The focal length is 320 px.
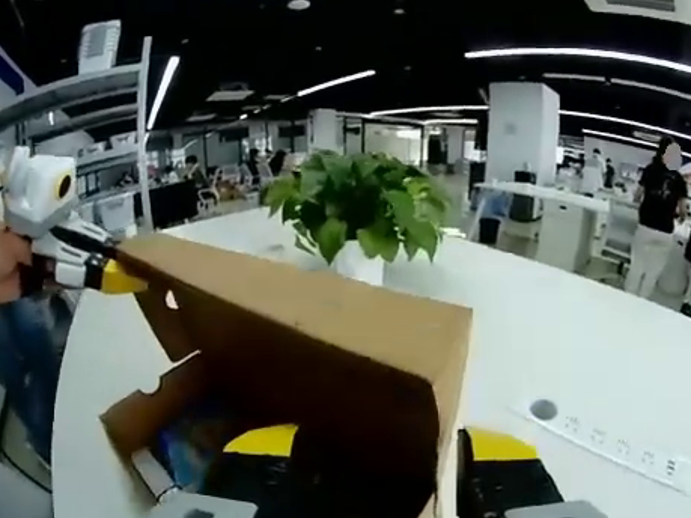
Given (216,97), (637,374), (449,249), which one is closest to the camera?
(637,374)

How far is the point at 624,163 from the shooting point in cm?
437.4

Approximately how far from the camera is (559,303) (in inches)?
23.51

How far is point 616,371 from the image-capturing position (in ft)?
1.176

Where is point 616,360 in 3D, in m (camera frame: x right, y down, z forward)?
(0.465, 0.171, 0.383)

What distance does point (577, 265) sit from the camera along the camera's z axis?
2.501 meters

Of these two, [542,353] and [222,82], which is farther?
[222,82]

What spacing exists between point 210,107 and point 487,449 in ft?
22.681

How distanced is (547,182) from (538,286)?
5.180 m

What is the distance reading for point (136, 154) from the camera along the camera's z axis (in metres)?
1.726

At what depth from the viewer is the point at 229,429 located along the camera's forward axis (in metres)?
0.296

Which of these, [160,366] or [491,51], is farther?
[491,51]

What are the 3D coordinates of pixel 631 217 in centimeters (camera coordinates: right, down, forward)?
(242.2, -41.5, 190.4)

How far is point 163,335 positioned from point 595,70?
5.661 metres

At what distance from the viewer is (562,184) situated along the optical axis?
4.259m

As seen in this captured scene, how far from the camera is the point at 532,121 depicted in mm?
4345

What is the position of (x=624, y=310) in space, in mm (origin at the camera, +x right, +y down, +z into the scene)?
(651, 113, 532)

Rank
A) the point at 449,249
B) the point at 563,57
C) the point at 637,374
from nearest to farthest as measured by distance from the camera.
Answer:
the point at 637,374
the point at 449,249
the point at 563,57

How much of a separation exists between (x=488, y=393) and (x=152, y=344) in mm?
570

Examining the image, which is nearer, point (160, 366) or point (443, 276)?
point (160, 366)

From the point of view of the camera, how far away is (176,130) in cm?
543.5

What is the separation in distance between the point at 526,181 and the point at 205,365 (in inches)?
213.92

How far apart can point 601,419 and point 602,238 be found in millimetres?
2774
